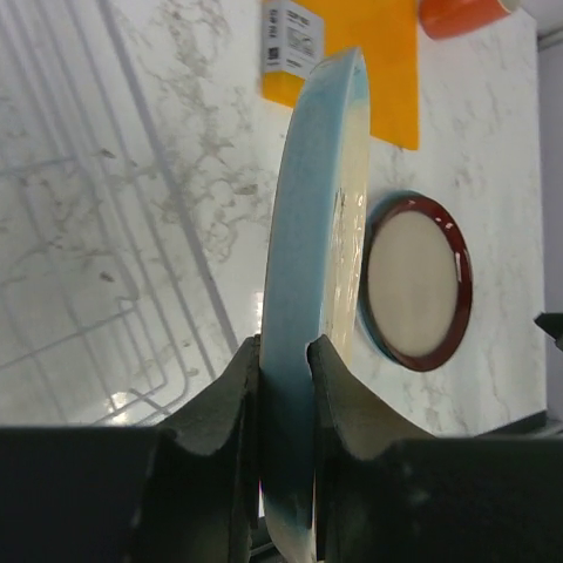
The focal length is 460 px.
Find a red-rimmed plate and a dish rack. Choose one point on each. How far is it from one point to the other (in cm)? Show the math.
Red-rimmed plate: at (415, 287), depth: about 53.9 cm
Dish rack: at (68, 305), depth: about 32.0 cm
Offset in the image plane: about 30.1 cm
Depth offset = 53.9 - 32.0 = 21.9 cm
Straight-line distance = sqrt(offset in the image plane^2 + depth offset^2) = sqrt(30.1^2 + 21.9^2) = 37.2 cm
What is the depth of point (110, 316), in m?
0.338
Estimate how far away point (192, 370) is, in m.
0.378
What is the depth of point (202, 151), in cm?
39.0
